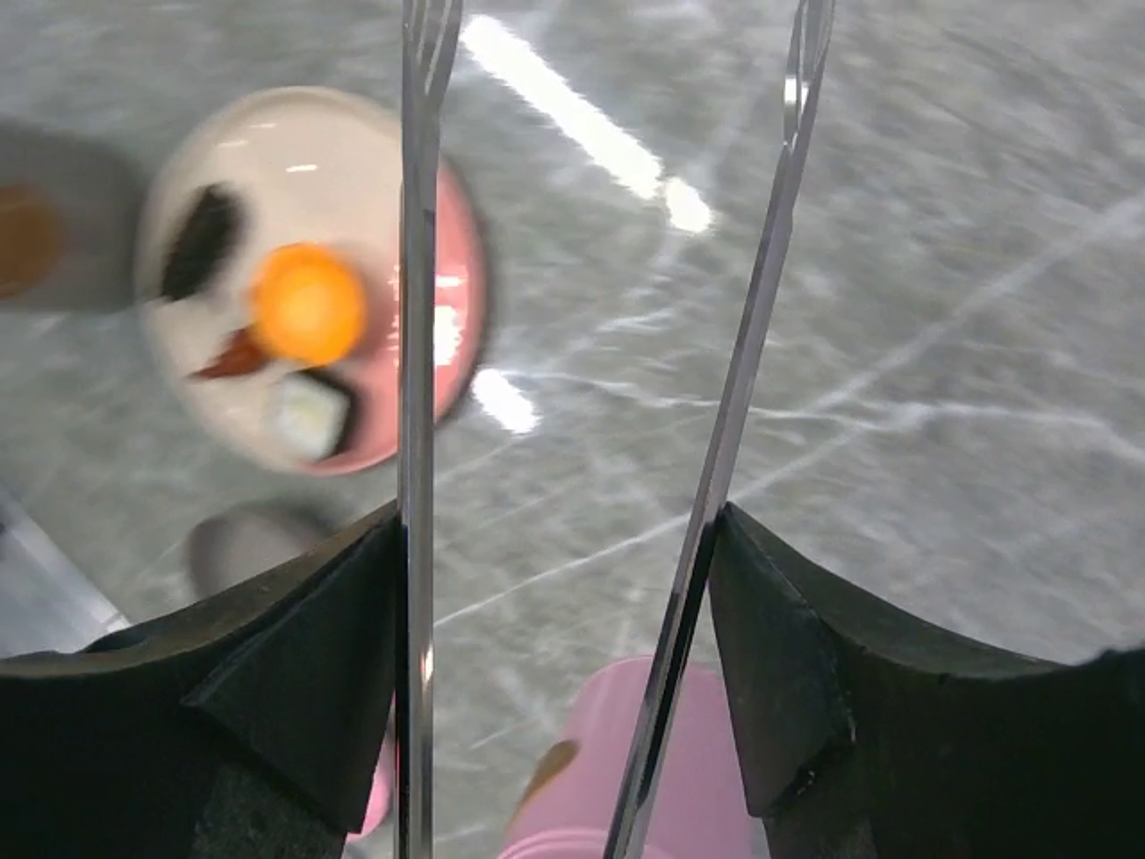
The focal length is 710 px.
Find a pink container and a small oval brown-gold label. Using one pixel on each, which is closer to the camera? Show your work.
Pink container: pixel (562, 818), depth ≈ 26.2 cm
Small oval brown-gold label: pixel (29, 222), depth ≈ 34.4 cm
Depths: 26.2 < 34.4
Closer to the camera: pink container
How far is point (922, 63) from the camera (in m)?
0.31
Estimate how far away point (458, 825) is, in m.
0.43
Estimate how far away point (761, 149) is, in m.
0.33
